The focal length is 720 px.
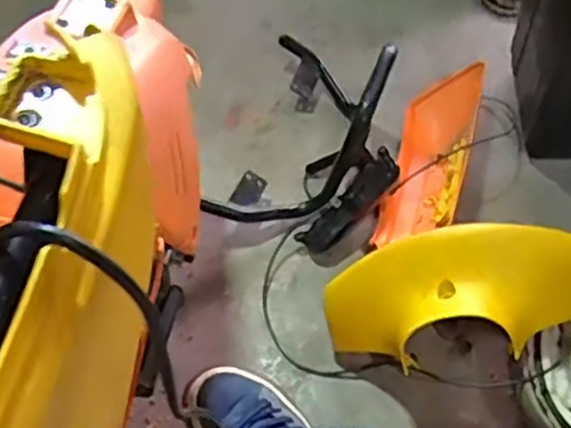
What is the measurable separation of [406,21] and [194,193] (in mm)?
615

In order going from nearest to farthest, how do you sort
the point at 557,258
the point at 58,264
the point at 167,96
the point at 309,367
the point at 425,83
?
1. the point at 58,264
2. the point at 167,96
3. the point at 557,258
4. the point at 309,367
5. the point at 425,83

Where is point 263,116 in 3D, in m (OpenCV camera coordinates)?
(-0.033, -0.146, 1.085)

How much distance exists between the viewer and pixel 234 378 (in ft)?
2.53

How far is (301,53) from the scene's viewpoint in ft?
3.52

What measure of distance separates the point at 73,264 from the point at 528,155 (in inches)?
33.28

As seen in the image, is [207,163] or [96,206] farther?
[207,163]

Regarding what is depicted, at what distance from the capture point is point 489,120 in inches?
42.13

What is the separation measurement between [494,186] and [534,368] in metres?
0.30

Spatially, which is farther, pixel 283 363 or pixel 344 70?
pixel 344 70

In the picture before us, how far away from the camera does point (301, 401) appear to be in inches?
32.78

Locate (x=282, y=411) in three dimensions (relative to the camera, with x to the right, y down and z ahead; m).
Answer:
(-0.004, 0.202, 0.733)

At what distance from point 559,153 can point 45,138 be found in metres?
0.86

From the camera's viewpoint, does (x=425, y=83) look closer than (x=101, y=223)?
No

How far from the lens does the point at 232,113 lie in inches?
43.32

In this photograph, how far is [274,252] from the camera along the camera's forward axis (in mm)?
922

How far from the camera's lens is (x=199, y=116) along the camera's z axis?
1101 mm

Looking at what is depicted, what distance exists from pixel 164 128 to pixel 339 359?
14.95 inches

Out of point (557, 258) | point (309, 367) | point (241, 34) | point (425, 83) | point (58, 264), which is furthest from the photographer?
point (241, 34)

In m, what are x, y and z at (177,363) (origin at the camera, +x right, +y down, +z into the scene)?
(-0.127, 0.176, 0.854)

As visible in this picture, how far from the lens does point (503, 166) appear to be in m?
0.98

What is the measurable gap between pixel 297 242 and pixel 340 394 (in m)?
0.21

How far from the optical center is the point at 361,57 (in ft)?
3.62
